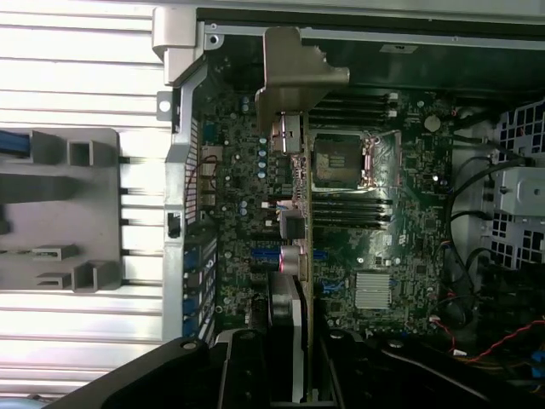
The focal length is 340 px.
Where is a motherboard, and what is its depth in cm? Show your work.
Pixel: (381, 159)
Edges: (205, 212), (443, 212)
Span in the image = 443 - 205 = 238 px
Actual span ~ 29.2 cm
Distance from the camera = focal length * actual span / span in the image = 340 * 29.2 / 238 = 41.7 cm
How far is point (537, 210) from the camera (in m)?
0.334
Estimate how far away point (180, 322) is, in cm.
26.9
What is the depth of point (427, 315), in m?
0.423
